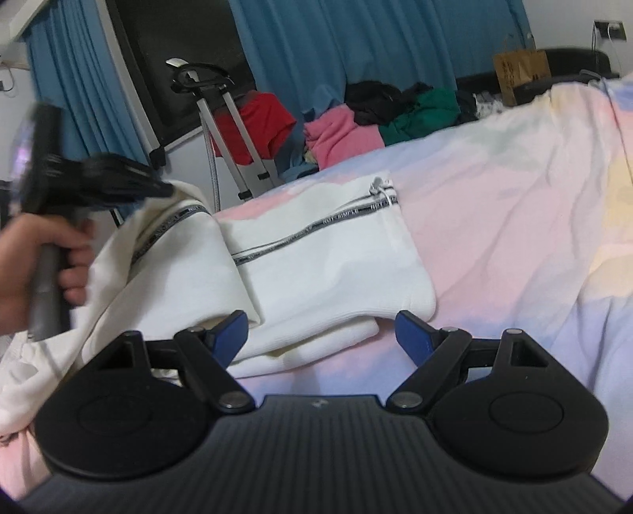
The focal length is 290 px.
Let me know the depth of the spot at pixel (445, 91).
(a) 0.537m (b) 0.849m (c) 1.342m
(b)
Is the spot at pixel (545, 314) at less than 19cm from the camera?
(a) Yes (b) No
(a)
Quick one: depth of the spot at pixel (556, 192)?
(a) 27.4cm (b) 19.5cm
(b)
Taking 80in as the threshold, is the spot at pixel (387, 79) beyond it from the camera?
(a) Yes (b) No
(b)
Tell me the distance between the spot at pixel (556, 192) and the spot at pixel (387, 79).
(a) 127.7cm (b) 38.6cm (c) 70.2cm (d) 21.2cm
(a)
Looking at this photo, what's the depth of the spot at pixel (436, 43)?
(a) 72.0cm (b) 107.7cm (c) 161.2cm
(b)
